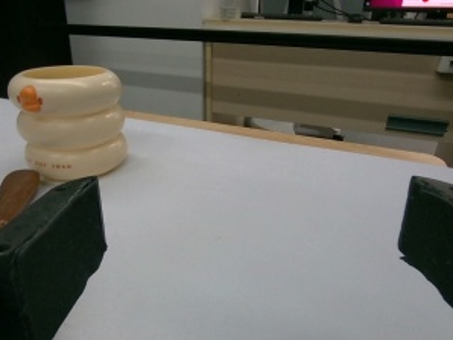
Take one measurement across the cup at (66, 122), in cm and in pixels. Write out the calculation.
Real span ≈ 9.8 cm
Edge pixels: (18, 128), (123, 116)
Apparent span = √((123 − 18)² + (128 − 116)²) = 106 px
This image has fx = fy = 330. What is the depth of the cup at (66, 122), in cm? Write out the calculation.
Distance from the camera = focal length × real span / apparent span = 330 × 9.8 / 106 = 30.5 cm
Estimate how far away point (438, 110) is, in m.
1.255
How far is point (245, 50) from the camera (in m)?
1.445
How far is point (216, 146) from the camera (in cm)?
42.2
